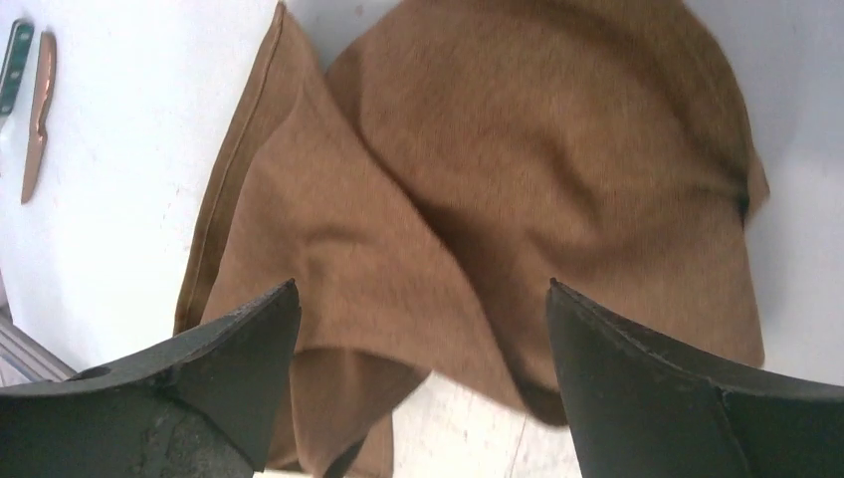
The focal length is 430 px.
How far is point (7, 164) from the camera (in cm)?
46.2
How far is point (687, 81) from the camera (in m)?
0.16
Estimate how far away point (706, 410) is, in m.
0.06
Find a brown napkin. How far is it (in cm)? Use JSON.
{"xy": [511, 149], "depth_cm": 19.4}
